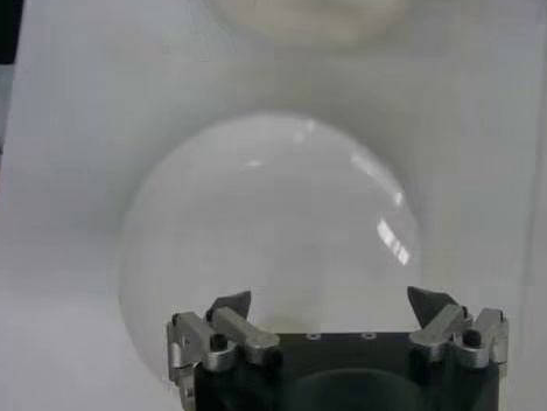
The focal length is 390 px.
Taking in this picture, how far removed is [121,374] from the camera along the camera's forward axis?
1.294ft

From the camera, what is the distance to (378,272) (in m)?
0.42

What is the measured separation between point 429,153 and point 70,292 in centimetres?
41.0

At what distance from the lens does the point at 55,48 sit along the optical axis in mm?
394

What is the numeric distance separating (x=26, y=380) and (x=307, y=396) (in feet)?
1.22

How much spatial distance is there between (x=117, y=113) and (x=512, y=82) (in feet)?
1.51

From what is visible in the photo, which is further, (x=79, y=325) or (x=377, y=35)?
(x=377, y=35)

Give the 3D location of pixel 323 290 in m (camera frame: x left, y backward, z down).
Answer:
(-0.056, -0.416, 0.092)

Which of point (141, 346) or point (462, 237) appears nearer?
point (141, 346)

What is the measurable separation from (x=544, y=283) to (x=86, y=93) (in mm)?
545

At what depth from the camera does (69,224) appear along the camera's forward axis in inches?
15.42

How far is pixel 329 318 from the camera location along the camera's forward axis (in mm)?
418

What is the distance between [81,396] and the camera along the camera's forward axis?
1.280ft

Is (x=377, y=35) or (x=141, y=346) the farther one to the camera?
(x=377, y=35)

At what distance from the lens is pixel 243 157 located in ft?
1.30

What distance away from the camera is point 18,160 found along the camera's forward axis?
0.39 metres

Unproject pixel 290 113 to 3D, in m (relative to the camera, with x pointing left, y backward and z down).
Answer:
(-0.020, -0.421, -0.100)

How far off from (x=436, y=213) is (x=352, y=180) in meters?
0.12

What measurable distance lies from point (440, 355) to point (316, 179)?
283 mm

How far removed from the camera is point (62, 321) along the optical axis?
390 mm

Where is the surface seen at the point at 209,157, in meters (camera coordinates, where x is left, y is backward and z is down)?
(0.062, -0.389, -0.048)
